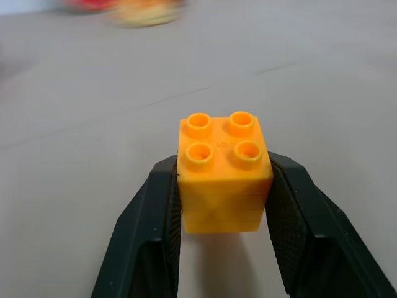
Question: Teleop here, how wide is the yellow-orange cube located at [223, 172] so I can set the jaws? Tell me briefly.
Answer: To fit around the yellow-orange cube located at [223, 172], the fingers should spread 3.0 centimetres.

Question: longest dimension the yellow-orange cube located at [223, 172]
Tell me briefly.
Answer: Measured along its longest side, the yellow-orange cube located at [223, 172] is about 4.8 centimetres.

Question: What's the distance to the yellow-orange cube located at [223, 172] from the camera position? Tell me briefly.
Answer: The yellow-orange cube located at [223, 172] sits 7.8 centimetres from the camera.

